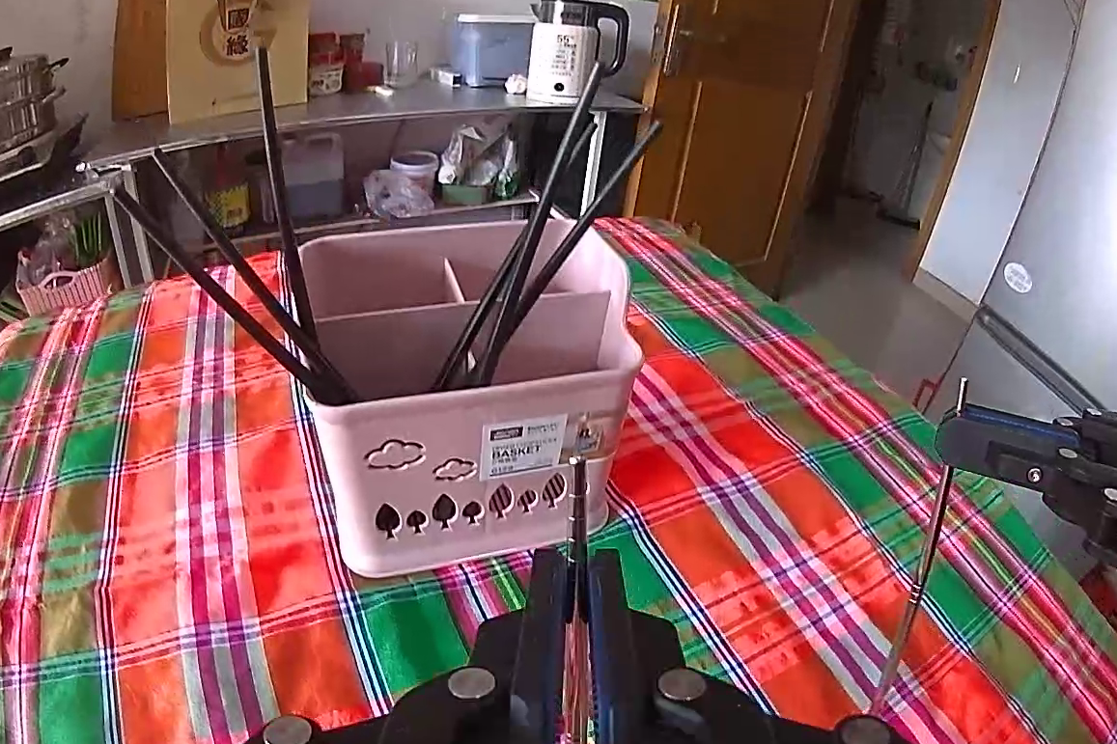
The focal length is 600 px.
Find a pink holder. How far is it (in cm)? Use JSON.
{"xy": [450, 476], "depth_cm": 26.3}
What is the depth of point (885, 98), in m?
2.91
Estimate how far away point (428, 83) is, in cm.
126.2
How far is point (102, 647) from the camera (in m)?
0.21
